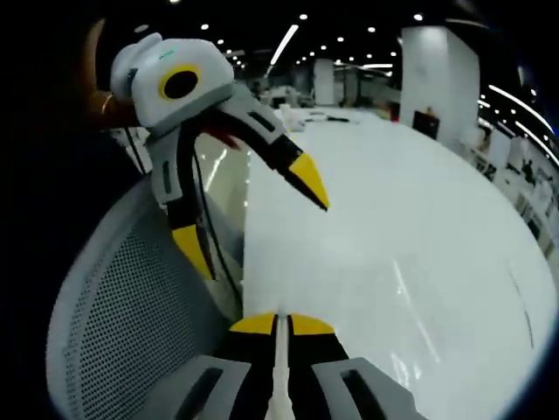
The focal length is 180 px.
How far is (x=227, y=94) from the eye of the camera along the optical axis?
0.366 ft

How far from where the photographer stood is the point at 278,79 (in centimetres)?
407.3

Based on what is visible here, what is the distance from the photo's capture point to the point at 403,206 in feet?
1.097

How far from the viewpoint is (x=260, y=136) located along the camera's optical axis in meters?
0.133

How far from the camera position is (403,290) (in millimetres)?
202

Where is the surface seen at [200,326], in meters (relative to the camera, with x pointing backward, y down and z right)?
(-0.179, 0.119, -0.093)

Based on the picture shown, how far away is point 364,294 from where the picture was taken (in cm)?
20.8

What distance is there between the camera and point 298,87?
421.5 cm

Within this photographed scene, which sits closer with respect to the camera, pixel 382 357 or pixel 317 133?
pixel 382 357

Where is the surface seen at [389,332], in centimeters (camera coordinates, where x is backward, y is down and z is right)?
(-16.5, 12.8, 13.0)

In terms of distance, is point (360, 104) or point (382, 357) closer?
point (382, 357)

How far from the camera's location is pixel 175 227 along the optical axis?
129mm

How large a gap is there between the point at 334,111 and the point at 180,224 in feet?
4.871

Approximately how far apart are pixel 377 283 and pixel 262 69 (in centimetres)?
592.0

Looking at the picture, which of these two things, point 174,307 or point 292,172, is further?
point 174,307

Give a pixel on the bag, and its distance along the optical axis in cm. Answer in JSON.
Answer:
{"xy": [279, 372], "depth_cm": 14.8}

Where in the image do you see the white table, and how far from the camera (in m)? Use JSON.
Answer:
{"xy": [419, 202], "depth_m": 0.342}

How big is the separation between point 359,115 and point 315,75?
4.479m

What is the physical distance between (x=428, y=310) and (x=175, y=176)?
32.5 centimetres
